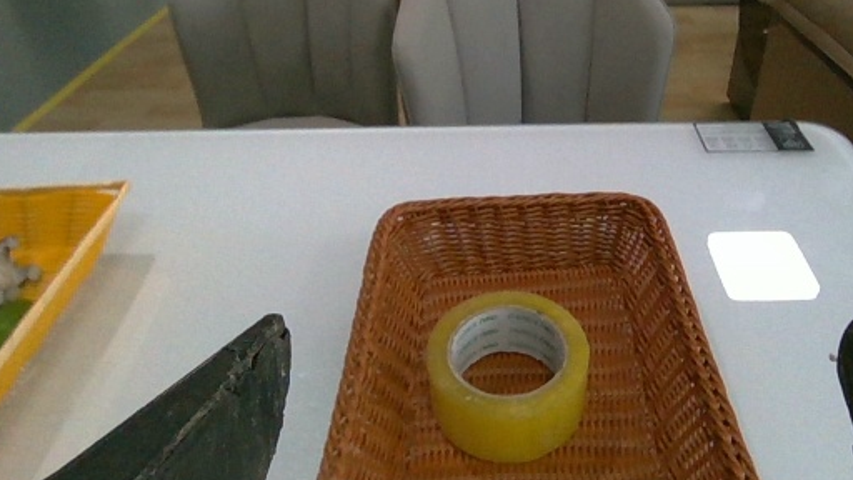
<question>I want to know the distance between the gripper fingertips and the tape at (x=507, y=374).</question>
<answer>40.9 centimeters</answer>
<question>In this image, is the basket at (x=364, y=449) less than 76 centimeters from the tips of the fingers? Return a boolean.</question>
<answer>true</answer>
